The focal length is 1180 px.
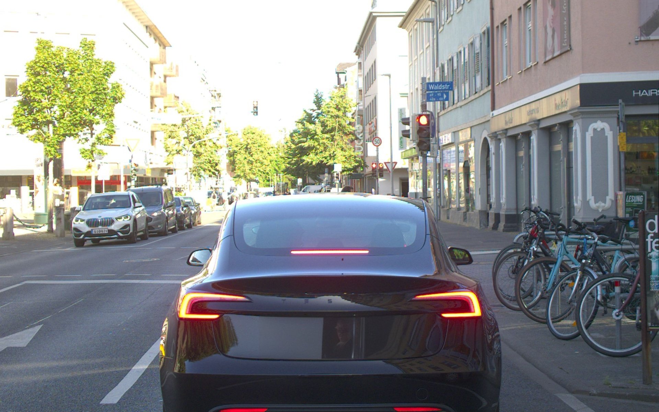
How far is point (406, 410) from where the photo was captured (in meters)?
5.68

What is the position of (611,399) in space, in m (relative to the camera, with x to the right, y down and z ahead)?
(2.03, 1.40, 8.39)

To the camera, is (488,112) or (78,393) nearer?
(78,393)

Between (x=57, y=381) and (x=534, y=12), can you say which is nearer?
(x=57, y=381)

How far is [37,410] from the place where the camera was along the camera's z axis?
8079 mm

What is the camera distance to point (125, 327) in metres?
12.8

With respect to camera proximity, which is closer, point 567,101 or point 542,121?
point 567,101

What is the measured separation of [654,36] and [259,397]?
22909mm

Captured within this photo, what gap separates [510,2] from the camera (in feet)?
125

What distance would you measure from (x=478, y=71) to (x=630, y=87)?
61.0ft

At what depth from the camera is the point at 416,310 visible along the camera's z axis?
5.64m

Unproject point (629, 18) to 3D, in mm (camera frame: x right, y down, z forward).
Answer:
(6932, -4182, 26957)

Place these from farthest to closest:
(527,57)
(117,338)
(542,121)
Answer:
(527,57)
(542,121)
(117,338)

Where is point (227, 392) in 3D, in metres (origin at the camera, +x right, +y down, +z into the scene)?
(-0.48, 0.92, 5.69)

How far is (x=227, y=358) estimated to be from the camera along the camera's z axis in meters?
5.66

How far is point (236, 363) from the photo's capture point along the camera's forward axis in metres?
5.68

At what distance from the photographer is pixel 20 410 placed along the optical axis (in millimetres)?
8092

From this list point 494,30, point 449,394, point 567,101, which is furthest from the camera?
point 494,30

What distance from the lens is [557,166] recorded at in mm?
32289

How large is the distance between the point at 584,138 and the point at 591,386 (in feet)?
63.9

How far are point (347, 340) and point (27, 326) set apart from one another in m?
8.20

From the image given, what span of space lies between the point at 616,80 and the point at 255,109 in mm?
39226

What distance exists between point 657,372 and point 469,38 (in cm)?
4047
